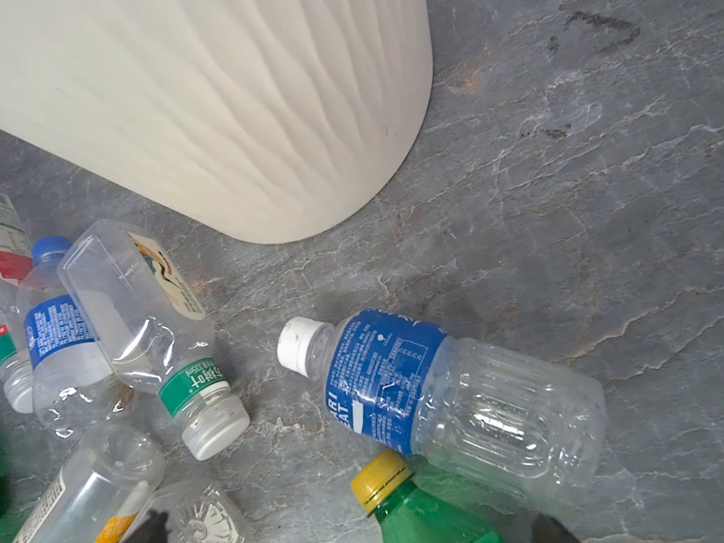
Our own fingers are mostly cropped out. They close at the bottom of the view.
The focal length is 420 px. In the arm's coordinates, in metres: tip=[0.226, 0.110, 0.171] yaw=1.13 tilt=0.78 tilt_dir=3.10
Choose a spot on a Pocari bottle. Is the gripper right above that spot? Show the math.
Pocari bottle: at (501, 415)
Where the gripper would land: (432, 470)
Gap right in the image ≈ 0.034 m
Gap up in the image ≈ 0.025 m
Image right, in the arm's axes = (cos(yaw), sin(yaw)) = (cos(1.13), sin(1.13)) = (0.427, 0.904)
Image up, in the arm's axes = (-sin(yaw), cos(yaw)) = (-0.904, 0.427)
Move = gap right × image right + gap up × image up = 0.034 × (0.427, 0.904) + 0.025 × (-0.904, 0.427) = (-0.008, 0.041) m
New position = tip + move = (0.226, 0.110) + (-0.008, 0.041) = (0.218, 0.151) m
Length of the move = √((-0.008)² + 0.041²) = 0.042 m
Lined up (within 0.02 m)? 0.042 ≥ 0.02, so no
